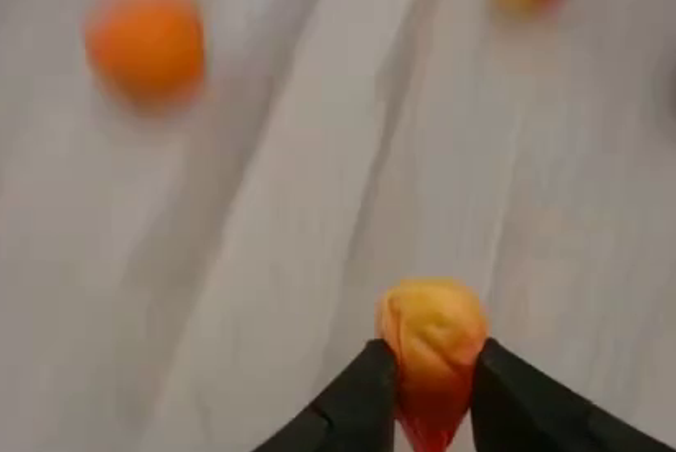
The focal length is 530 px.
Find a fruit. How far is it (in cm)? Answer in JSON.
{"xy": [146, 51], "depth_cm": 18.9}
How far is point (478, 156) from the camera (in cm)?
19.7
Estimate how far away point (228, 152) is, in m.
0.202
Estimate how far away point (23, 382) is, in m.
0.172
